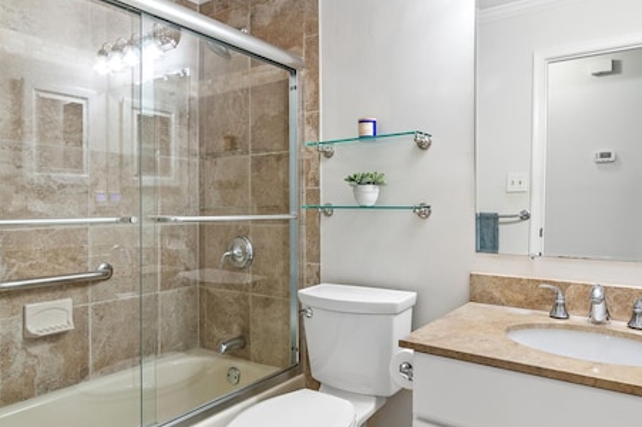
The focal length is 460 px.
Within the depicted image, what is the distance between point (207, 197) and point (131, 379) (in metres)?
0.81

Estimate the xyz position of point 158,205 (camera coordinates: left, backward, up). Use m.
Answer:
(0.65, -1.88, 0.03)

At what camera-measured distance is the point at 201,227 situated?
201 cm

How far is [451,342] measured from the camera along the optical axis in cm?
117

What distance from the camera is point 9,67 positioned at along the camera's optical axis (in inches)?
68.6

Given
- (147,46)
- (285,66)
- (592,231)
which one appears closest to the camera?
(592,231)

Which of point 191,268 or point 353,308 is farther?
point 191,268

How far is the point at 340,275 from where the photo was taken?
78.1 inches

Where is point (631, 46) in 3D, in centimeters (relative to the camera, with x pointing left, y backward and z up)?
(-91, -138, 49)

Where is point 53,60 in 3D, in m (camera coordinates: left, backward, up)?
(1.02, -1.83, 0.58)

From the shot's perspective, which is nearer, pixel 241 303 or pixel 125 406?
pixel 125 406

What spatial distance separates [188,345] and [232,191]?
713 mm

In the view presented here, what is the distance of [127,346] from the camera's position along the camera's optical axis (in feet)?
6.14

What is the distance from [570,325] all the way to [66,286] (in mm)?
1850

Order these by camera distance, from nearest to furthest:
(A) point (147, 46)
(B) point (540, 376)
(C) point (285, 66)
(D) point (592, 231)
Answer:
(B) point (540, 376) → (D) point (592, 231) → (A) point (147, 46) → (C) point (285, 66)

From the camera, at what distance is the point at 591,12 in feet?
4.77

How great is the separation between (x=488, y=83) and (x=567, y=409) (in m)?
1.09

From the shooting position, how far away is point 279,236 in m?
2.12

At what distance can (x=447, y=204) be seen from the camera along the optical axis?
67.3 inches

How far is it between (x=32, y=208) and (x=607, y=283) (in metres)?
2.04

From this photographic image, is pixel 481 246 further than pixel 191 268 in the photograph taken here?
No

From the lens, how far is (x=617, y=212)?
1397 millimetres

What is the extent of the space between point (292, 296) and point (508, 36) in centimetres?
135
